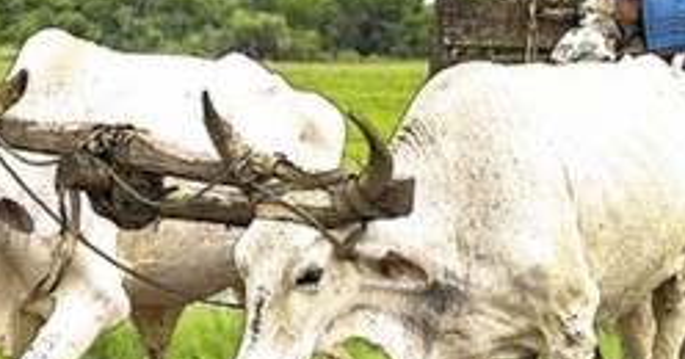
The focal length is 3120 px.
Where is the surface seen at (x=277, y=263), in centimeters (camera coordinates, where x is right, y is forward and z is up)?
(-21, 995, -27)

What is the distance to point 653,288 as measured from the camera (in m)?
11.2

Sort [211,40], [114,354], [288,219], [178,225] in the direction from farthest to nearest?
1. [211,40]
2. [114,354]
3. [178,225]
4. [288,219]

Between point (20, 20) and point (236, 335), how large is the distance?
4007 centimetres

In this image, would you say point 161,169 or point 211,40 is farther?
point 211,40

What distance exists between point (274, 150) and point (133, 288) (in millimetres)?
755

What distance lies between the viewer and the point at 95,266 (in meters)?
11.2

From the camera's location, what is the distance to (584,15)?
12.3 m

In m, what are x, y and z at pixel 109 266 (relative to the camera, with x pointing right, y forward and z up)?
(-0.84, 11.25, -0.31)

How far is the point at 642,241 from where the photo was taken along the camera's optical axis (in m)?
10.8

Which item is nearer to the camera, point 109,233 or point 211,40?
point 109,233

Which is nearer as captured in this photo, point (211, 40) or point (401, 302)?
point (401, 302)

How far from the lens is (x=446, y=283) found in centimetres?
1023

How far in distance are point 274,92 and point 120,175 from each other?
1977 mm

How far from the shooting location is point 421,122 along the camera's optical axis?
1049cm

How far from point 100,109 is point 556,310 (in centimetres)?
222

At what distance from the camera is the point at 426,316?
10.3 metres

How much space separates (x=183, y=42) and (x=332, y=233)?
41.7 metres

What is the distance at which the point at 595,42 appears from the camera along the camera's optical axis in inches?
469

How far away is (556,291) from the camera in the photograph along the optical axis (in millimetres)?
10229

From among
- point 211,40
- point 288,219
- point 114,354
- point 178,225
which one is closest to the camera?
point 288,219

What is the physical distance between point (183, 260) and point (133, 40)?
39.7 m

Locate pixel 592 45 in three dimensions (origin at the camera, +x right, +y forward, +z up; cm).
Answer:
(95, 1191, 51)
